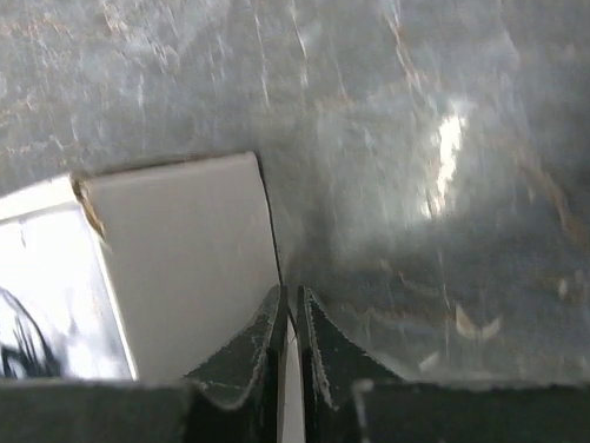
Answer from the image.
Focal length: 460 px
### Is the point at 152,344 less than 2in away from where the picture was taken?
no

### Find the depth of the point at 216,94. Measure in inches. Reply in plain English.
Somewhere near 6.1in.

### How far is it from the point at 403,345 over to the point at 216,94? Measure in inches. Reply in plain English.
4.0in or so.

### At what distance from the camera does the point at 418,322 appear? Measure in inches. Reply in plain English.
Looks like 5.1in.

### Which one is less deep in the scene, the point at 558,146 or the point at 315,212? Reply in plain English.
The point at 558,146 is closer.

